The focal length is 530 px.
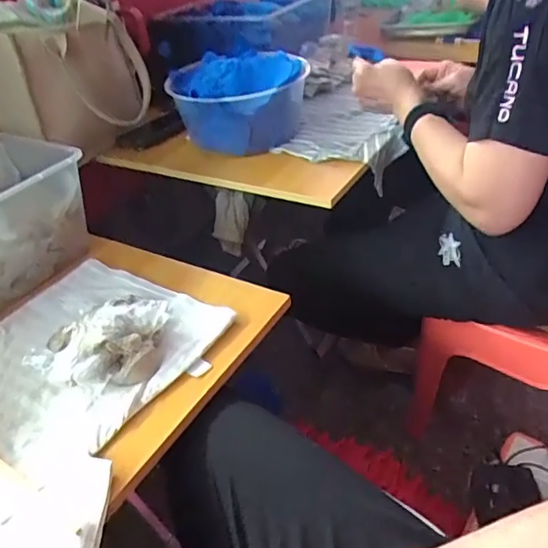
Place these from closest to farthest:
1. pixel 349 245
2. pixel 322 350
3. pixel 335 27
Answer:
pixel 349 245, pixel 322 350, pixel 335 27

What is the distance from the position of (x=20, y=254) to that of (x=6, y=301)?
0.06m

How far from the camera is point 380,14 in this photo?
1815 mm

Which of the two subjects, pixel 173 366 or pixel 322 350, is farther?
pixel 322 350

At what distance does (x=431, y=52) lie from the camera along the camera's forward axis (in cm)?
137.7

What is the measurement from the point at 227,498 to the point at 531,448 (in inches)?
19.55

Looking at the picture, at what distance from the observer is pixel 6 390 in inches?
21.58

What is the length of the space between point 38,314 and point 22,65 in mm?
387

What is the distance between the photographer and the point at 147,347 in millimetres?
540

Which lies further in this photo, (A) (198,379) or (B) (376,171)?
(B) (376,171)

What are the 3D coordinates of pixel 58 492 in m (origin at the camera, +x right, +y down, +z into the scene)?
(-0.181, 0.183, 0.441)

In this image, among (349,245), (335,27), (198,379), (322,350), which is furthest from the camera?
(335,27)

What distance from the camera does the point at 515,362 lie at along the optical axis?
76.8 cm

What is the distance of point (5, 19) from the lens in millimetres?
774

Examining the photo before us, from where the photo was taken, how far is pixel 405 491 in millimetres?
857

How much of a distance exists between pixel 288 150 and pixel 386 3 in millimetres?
1214

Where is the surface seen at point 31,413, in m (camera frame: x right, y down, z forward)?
(-0.238, 0.137, 0.518)

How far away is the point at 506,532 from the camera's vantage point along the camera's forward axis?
0.33m

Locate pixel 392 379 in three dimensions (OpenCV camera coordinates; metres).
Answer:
(0.245, 0.218, 1.089)

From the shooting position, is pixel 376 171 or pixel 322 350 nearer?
pixel 376 171

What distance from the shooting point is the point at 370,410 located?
1089mm

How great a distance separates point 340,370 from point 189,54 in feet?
2.46

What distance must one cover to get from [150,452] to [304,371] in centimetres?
66.4
